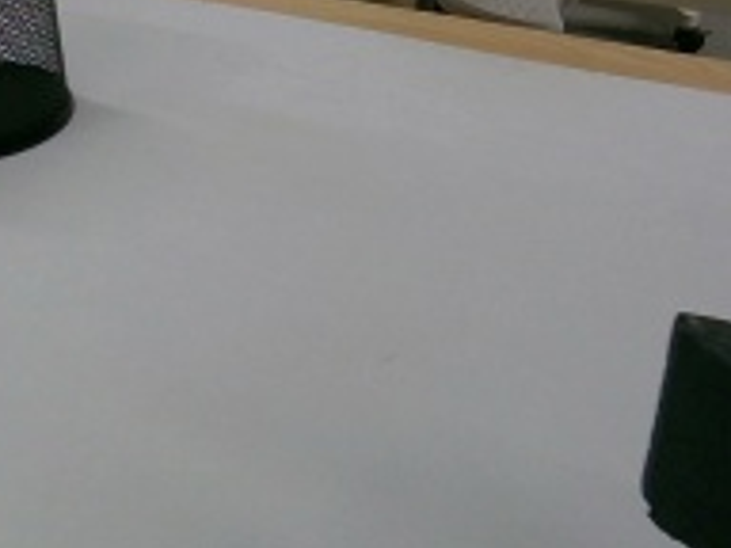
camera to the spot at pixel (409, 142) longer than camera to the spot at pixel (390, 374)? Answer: yes
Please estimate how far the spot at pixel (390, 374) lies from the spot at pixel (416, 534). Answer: roughly 5.0 cm
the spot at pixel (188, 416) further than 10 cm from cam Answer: yes
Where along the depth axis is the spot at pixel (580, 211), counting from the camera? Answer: roughly 29.9 cm
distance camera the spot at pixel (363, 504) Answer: roughly 18.9 cm
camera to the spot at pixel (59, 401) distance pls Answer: roughly 20.3 cm
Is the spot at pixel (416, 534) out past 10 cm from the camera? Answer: yes
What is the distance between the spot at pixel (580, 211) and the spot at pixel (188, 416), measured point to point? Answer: roughly 15.9 cm
